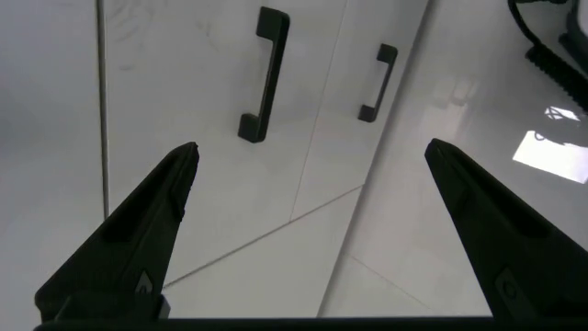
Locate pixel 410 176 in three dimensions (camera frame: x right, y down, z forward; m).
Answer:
(0.221, 0.009, 0.570)

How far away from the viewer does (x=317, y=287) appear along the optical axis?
484 mm

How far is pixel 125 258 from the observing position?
7.0 centimetres

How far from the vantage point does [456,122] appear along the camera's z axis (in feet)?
1.651

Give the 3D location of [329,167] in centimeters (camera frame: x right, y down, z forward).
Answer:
(4.3, -0.5, 36.1)

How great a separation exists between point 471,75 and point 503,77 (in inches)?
1.65

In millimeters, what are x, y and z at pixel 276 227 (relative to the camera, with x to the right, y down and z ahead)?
(-19, 61, 334)

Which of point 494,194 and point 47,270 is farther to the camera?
point 47,270

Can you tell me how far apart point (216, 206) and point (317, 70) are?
151 mm

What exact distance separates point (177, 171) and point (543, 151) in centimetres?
53.6

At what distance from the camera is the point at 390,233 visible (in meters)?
0.617

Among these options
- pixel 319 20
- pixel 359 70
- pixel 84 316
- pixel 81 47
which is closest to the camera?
pixel 84 316

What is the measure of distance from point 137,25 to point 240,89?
80mm

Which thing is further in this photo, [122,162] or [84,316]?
[122,162]

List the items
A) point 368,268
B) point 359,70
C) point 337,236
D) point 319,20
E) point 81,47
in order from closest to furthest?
point 81,47
point 319,20
point 359,70
point 337,236
point 368,268

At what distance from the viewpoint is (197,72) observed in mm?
196

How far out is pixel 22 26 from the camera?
131 millimetres

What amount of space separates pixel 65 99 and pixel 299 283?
367 millimetres

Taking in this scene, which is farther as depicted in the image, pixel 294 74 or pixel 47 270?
pixel 294 74

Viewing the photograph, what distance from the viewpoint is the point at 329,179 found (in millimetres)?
372

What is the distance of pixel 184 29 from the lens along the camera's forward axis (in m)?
0.178

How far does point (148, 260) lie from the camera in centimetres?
7.9
